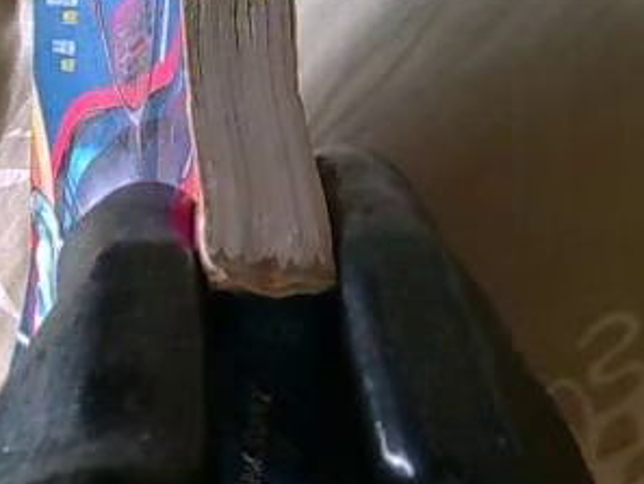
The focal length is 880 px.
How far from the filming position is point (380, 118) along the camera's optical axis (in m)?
0.185

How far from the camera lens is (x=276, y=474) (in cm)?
7.9

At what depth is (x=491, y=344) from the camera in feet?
0.217

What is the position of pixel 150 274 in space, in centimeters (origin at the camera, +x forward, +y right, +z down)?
(6.4, -1.3, 0.2)

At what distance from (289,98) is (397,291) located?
0.086 ft

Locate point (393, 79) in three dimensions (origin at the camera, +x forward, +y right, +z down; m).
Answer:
(0.185, 0.014, -0.033)

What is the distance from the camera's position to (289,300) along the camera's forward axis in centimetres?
6.9

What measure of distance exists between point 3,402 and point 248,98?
0.036m

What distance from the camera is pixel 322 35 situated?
19.7 centimetres

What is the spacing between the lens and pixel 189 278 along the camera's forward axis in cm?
6.5

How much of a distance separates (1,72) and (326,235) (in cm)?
24.5

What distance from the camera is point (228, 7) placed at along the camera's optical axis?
3.46 inches

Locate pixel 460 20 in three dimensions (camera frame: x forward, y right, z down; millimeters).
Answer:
(176, 26, -43)

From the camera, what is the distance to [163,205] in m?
0.075

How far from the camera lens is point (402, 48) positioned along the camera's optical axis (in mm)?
184
